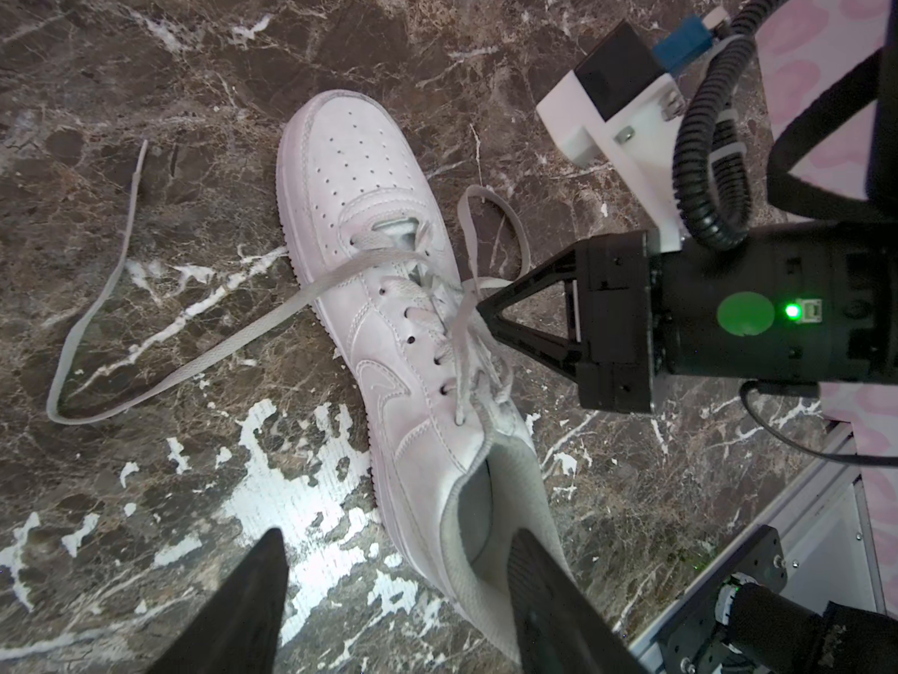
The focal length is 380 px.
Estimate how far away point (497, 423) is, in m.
0.175
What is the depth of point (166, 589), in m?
0.214
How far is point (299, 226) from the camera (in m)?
0.211
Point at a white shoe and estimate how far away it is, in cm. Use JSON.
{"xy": [456, 478], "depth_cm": 16.5}
